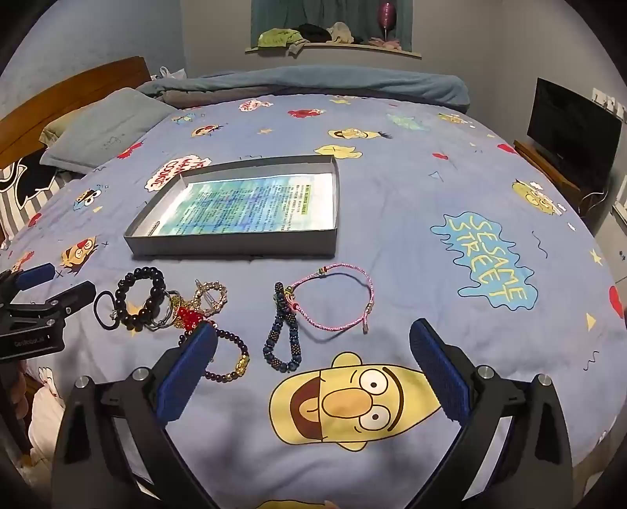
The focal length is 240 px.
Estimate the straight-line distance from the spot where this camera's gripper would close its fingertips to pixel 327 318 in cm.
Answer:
7.9

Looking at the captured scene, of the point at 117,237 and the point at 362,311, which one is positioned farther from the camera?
the point at 117,237

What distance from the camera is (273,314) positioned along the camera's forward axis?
0.213 m

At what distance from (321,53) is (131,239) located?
89.50 inches

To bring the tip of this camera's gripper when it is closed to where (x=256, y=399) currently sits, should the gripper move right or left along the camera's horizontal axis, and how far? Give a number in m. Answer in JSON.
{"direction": "left", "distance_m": 0.044}

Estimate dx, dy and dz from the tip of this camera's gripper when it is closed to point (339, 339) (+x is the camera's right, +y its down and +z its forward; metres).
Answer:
(0.023, 0.033, 0.062)

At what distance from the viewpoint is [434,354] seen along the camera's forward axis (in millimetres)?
79

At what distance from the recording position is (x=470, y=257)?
0.809 feet

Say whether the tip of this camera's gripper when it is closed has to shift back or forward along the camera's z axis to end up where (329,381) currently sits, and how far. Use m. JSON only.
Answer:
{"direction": "forward", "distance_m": 0.042}

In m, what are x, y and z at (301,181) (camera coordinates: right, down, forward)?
(-0.014, -0.122, 0.375)

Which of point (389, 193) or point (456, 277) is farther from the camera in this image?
point (389, 193)

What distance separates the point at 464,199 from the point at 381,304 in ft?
0.848

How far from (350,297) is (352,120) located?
1.996ft

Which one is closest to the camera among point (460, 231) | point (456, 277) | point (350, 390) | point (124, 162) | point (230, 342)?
point (350, 390)

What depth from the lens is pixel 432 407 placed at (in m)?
0.146

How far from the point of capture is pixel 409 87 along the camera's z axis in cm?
86.6

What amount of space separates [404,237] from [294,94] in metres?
1.078

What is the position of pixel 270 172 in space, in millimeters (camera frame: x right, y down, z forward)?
(-69, -143, 390)

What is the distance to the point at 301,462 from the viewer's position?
129mm

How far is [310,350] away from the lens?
18.8 cm

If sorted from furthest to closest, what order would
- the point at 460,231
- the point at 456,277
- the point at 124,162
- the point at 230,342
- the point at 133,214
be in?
the point at 124,162, the point at 133,214, the point at 460,231, the point at 456,277, the point at 230,342

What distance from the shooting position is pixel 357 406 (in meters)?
0.154

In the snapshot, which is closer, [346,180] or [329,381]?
[329,381]

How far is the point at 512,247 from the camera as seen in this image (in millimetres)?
251

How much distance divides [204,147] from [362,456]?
69.3 cm

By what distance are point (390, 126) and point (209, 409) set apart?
0.727 metres

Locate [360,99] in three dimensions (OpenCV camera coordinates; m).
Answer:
(0.215, -0.681, 0.871)
